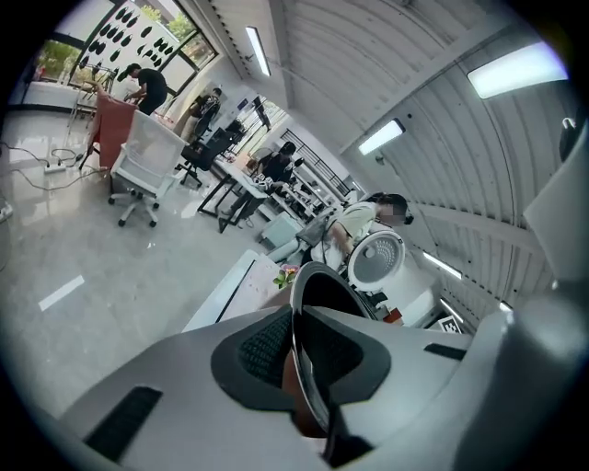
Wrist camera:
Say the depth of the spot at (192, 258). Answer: The camera is 1.18m from the spot at (192, 258).
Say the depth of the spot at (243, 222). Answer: The camera is 2.52m from the spot at (243, 222).
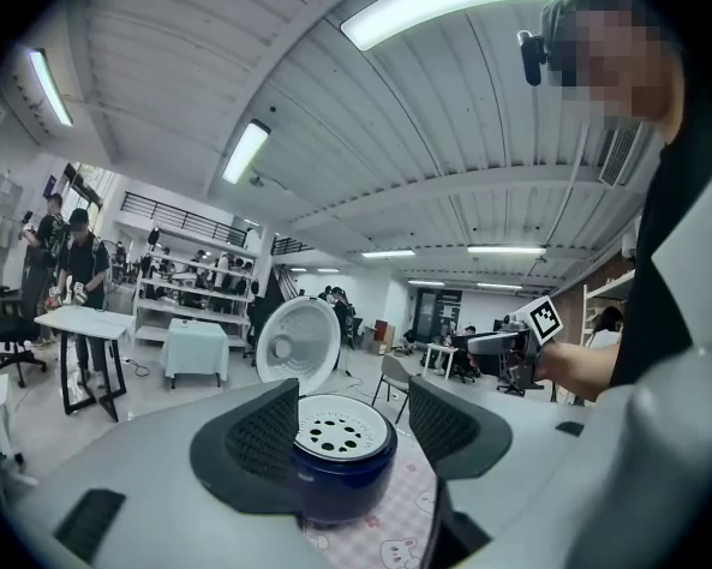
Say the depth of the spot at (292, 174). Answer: The camera is 2.31m from the spot at (292, 174).
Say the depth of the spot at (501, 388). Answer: The camera is 3.05m from the spot at (501, 388).
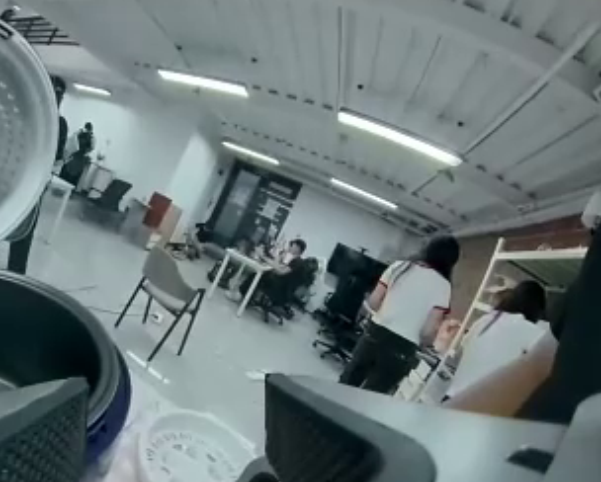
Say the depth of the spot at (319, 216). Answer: The camera is 5.46m from the spot at (319, 216).
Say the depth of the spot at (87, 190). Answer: The camera is 3.83m from the spot at (87, 190).
